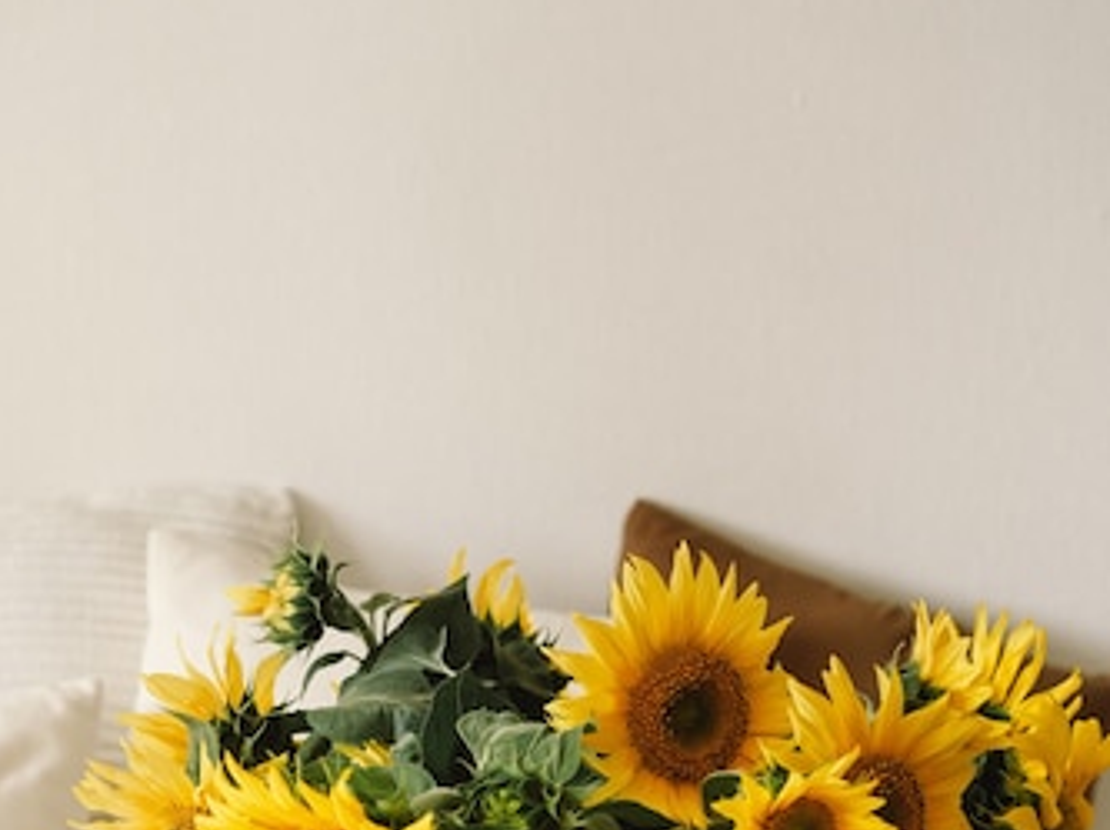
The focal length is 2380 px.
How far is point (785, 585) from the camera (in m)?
1.955
